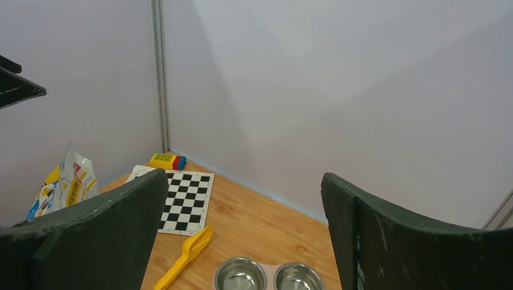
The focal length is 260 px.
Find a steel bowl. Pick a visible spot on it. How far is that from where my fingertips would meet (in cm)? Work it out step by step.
Where the fingertips would meet: at (243, 175), depth ≈ 14.9 cm
Steel bowl: at (239, 273), depth ≈ 71.2 cm
Ahead = object depth − fingertip depth = 71.2 − 14.9 = 56.3 cm
Right of the fingertips ≈ -3.3 cm
Down from the fingertips ≈ 34.0 cm
Distance = √(ahead² + right² + down²) = √(56.3² + (-3.3)² + 34.0²) = 65.9 cm
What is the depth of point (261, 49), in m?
0.83
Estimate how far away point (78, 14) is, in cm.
76.1
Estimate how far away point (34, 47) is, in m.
0.70
